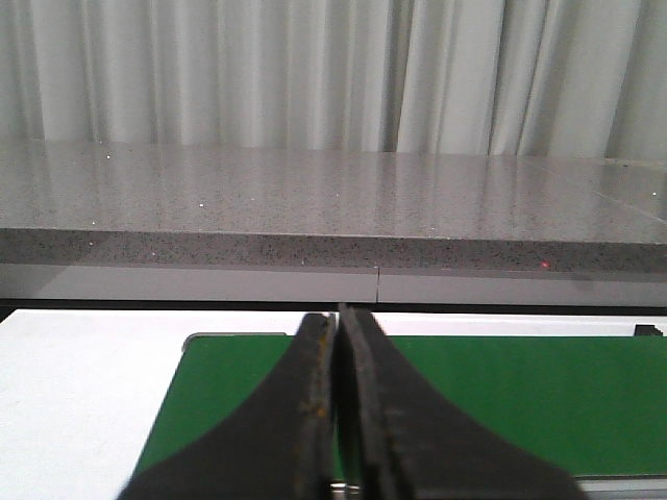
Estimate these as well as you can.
Relative to the camera, the spot at pixel (304,413) sits at a depth of 75 millimeters.
A straight line from the spot at pixel (304,413) to the spot at pixel (163,119) would be 1069 millimeters long.
The spot at pixel (163,119) has a depth from the camera of 1055 millimeters.
The spot at pixel (471,356) is at a depth of 389 millimeters.
The range from the camera to the spot at pixel (569,61) is 1116 millimeters.
Of the two, the spot at pixel (401,49) and the spot at pixel (243,358), the one nearest the camera is the spot at pixel (243,358).
